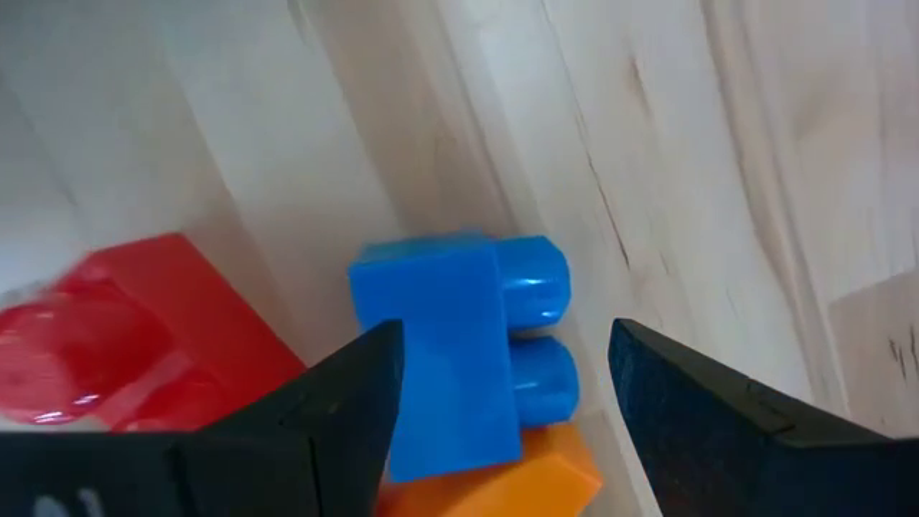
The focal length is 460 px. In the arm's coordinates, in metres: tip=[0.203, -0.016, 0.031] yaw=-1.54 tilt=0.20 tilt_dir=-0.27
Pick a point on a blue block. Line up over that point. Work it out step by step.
Blue block: pixel (460, 345)
Going straight down, the gripper lands at: (503, 324)
Offset right in the picture: about -0.011 m
Offset up in the picture: about -0.005 m
Picture right, in the arm's axes = (cos(yaw), sin(yaw)) = (cos(-1.54), sin(-1.54)) = (0.031, -1.000)
Picture up, in the arm's axes = (-sin(yaw), cos(yaw)) = (1.000, 0.031)
Move = offset right * picture right + offset up * picture up = -0.011 * (0.031, -1.000) + (-0.005) * (1.000, 0.031) = (-0.005, 0.011) m
Goal = tip + move = (0.203, -0.016) + (-0.005, 0.011) = (0.198, -0.005) m
Length of the move = sqrt((-0.005)^2 + 0.011^2) = 0.012 m
Already lined up (within 0.02 m)? 0.012 < 0.02, so yes
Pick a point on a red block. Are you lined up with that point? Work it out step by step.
Red block: pixel (117, 338)
Going straight down, the gripper lands at: (503, 324)
Offset right in the picture: about -0.085 m
Offset up in the picture: about 0.004 m
Picture right, in the arm's axes = (cos(yaw), sin(yaw)) = (cos(-1.54), sin(-1.54)) = (0.031, -1.000)
Picture up, in the arm's axes = (-sin(yaw), cos(yaw)) = (1.000, 0.031)
Move = offset right * picture right + offset up * picture up = -0.085 * (0.031, -1.000) + 0.004 * (1.000, 0.031) = (0.001, 0.085) m
Goal = tip + move = (0.203, -0.016) + (0.001, 0.085) = (0.204, 0.069) m
Length of the move = sqrt(0.001^2 + 0.085^2) = 0.085 m
Lined up (within 0.02 m)? 0.085 >= 0.02, so no
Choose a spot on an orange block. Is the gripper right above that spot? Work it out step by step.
Orange block: pixel (539, 481)
Going straight down, the gripper lands at: (503, 324)
Offset right in the picture: about 0.012 m
Offset up in the picture: about -0.049 m
Picture right, in the arm's axes = (cos(yaw), sin(yaw)) = (cos(-1.54), sin(-1.54)) = (0.031, -1.000)
Picture up, in the arm's axes = (-sin(yaw), cos(yaw)) = (1.000, 0.031)
Move = offset right * picture right + offset up * picture up = 0.012 * (0.031, -1.000) + (-0.049) * (1.000, 0.031) = (-0.049, -0.014) m
Goal = tip + move = (0.203, -0.016) + (-0.049, -0.014) = (0.154, -0.030) m
Length of the move = sqrt((-0.049)^2 + (-0.014)^2) = 0.051 m
Lined up (within 0.02 m)? 0.051 >= 0.02, so no
